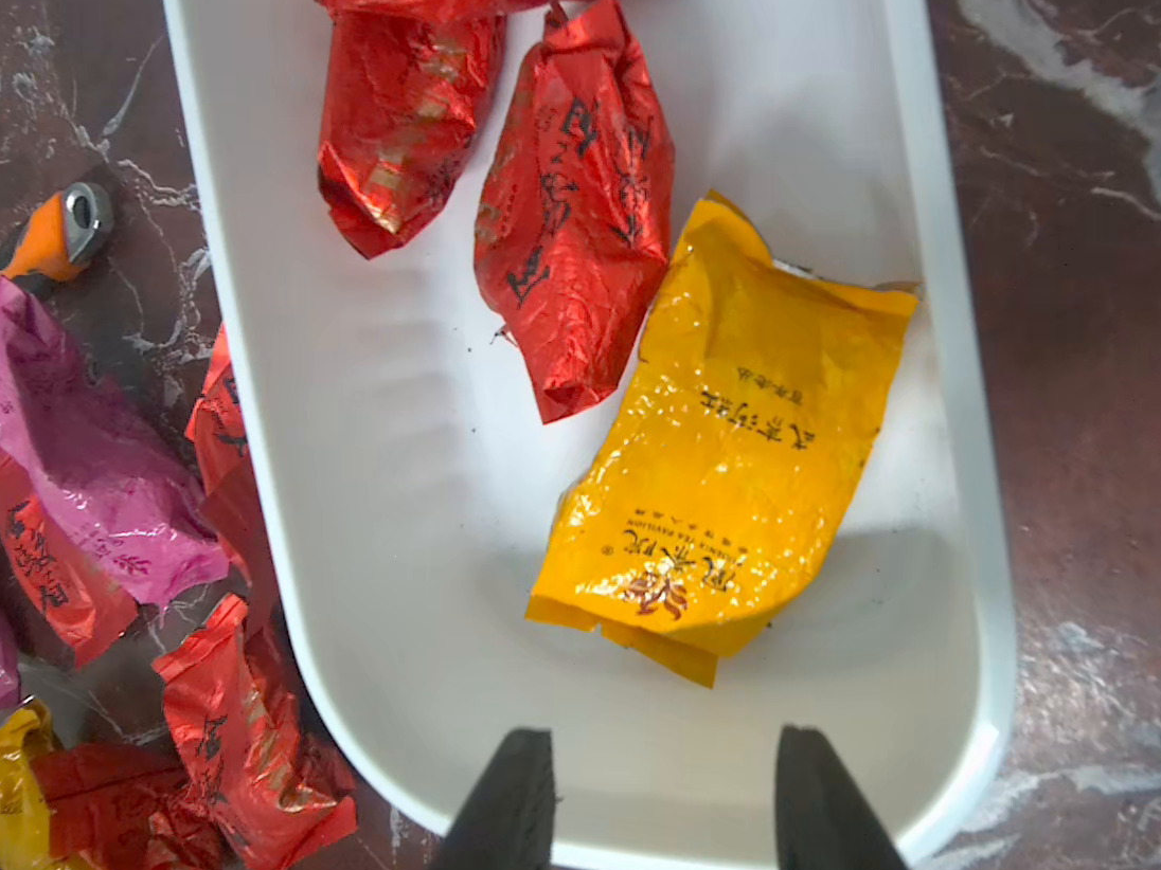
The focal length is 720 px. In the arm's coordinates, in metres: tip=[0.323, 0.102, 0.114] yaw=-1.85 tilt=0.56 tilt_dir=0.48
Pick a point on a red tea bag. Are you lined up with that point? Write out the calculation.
Red tea bag: at (574, 202)
Where the gripper would land: (798, 565)
Offset right in the image ≈ -0.049 m
Offset up in the image ≈ 0.080 m
Image right, in the arm's axes = (cos(yaw), sin(yaw)) = (cos(-1.85), sin(-1.85)) = (-0.276, -0.961)
Image up, in the arm's axes = (-sin(yaw), cos(yaw)) = (0.961, -0.276)
Move = offset right × image right + offset up × image up = -0.049 × (-0.276, -0.961) + 0.080 × (0.961, -0.276) = (0.090, 0.025) m
Target = tip + move = (0.323, 0.102) + (0.090, 0.025) = (0.413, 0.127) m
Distance to move = √(0.090² + 0.025²) = 0.093 m
Lined up (within 0.02 m)? 0.093 ≥ 0.02, so no
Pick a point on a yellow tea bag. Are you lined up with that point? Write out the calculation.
Yellow tea bag: at (694, 529)
Where the gripper would land: (798, 565)
Offset right in the image ≈ -0.023 m
Offset up in the image ≈ 0.008 m
Image right, in the arm's axes = (cos(yaw), sin(yaw)) = (cos(-1.85), sin(-1.85)) = (-0.276, -0.961)
Image up, in the arm's axes = (-sin(yaw), cos(yaw)) = (0.961, -0.276)
Move = offset right × image right + offset up × image up = -0.023 × (-0.276, -0.961) + 0.008 × (0.961, -0.276) = (0.014, 0.020) m
Target = tip + move = (0.323, 0.102) + (0.014, 0.020) = (0.337, 0.122) m
Distance to move = √(0.014² + 0.020²) = 0.024 m
Lined up (within 0.02 m)? 0.024 ≥ 0.02, so no
